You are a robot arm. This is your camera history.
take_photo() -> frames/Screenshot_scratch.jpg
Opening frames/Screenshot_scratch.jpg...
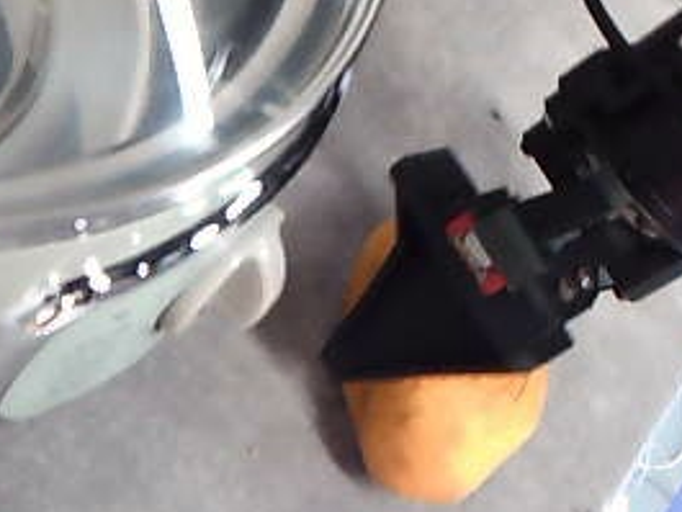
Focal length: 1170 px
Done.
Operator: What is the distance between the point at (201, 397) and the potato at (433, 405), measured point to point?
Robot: 6.9 centimetres.
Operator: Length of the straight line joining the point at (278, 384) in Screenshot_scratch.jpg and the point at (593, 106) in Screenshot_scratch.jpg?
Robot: 12.8 centimetres.
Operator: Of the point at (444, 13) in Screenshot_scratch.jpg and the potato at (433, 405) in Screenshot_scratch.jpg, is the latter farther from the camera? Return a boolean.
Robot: False
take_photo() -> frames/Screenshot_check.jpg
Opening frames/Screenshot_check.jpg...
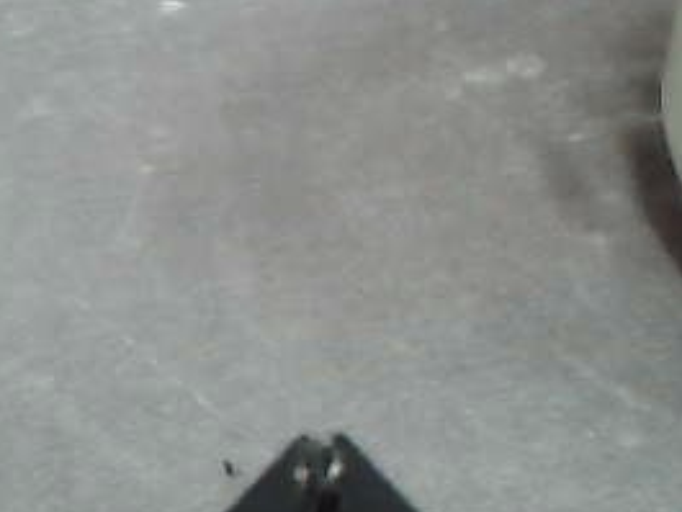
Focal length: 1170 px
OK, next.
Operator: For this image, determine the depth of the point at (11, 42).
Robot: 45.1 centimetres.
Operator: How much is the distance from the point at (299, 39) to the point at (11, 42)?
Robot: 11.2 centimetres.
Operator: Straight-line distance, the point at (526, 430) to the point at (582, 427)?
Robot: 1.4 centimetres.
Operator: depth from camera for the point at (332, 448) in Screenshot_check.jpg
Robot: 12.5 centimetres.
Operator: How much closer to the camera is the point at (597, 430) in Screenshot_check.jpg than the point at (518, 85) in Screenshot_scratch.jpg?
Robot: 19.8 centimetres.
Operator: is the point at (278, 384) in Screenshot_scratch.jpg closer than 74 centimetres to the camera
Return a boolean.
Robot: True
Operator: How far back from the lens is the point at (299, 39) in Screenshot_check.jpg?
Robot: 44.8 centimetres.
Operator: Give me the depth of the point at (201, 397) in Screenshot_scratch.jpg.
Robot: 34.7 centimetres.
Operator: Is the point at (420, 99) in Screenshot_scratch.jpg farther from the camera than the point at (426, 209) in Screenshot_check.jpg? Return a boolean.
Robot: True
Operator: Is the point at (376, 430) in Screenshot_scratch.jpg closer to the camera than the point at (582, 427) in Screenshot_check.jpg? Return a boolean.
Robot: False
